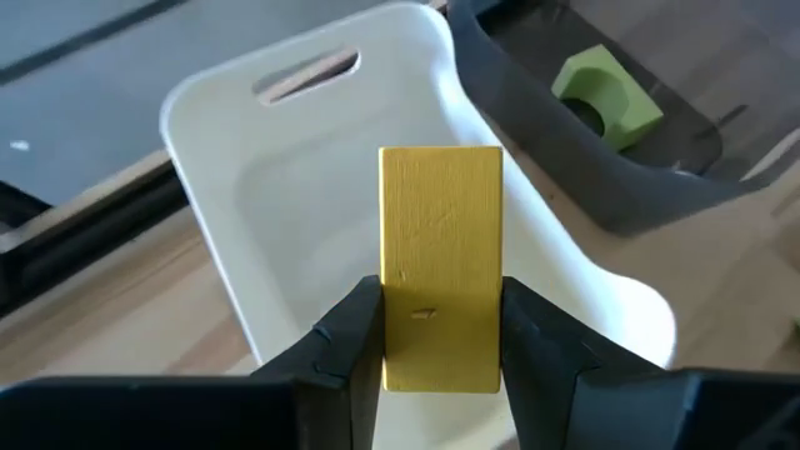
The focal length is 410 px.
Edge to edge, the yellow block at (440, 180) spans 0.028m.
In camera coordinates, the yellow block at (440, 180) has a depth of 0.095m.
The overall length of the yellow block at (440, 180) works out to 0.058m.
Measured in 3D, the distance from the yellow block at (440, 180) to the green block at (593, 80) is 0.219m.
